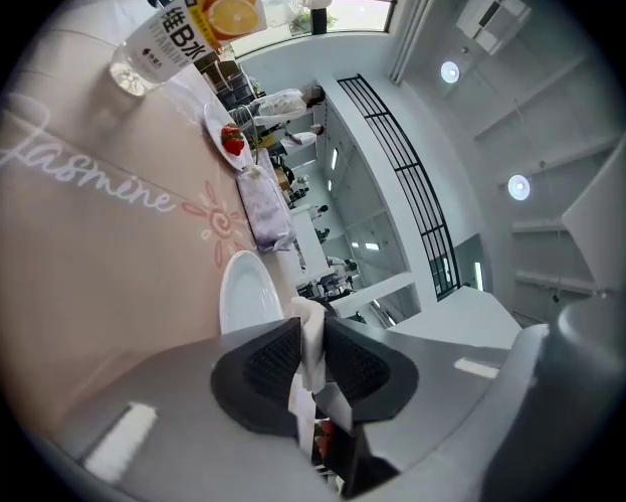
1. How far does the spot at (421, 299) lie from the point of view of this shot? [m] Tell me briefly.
Somewhere near 2.72 metres.
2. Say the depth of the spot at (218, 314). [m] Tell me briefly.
It's 0.12 metres away.
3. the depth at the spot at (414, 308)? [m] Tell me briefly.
The spot at (414, 308) sits about 2.92 metres away.
